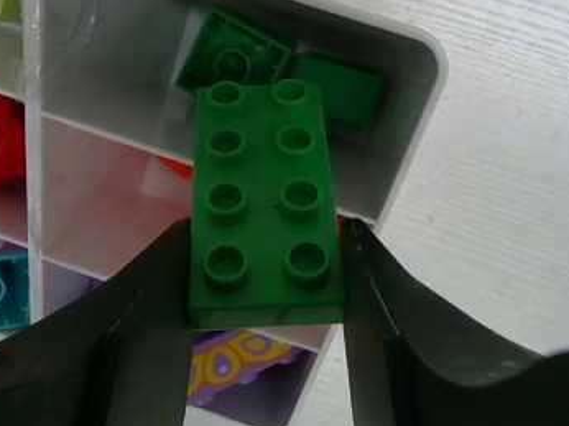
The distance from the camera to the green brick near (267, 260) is 5.2 in.
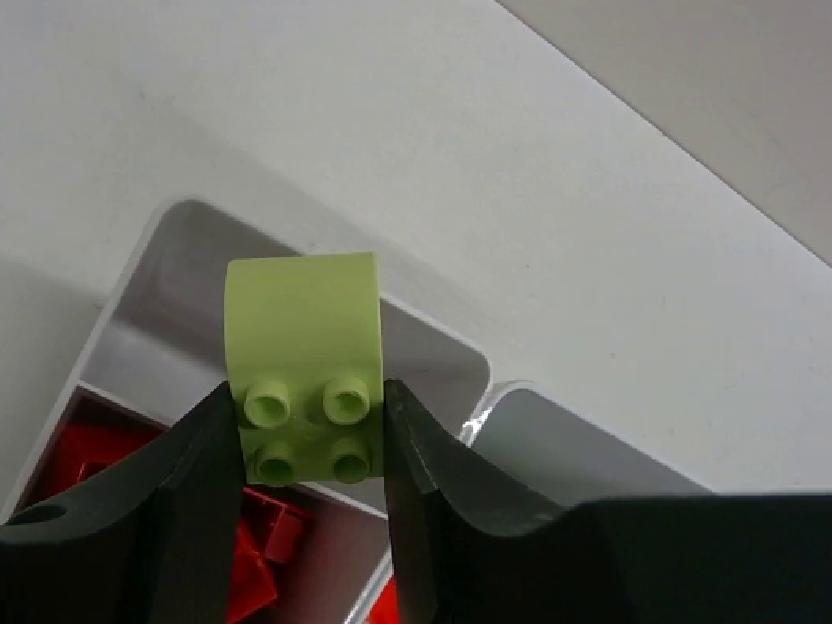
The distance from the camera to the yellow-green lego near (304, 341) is 5.1 in.
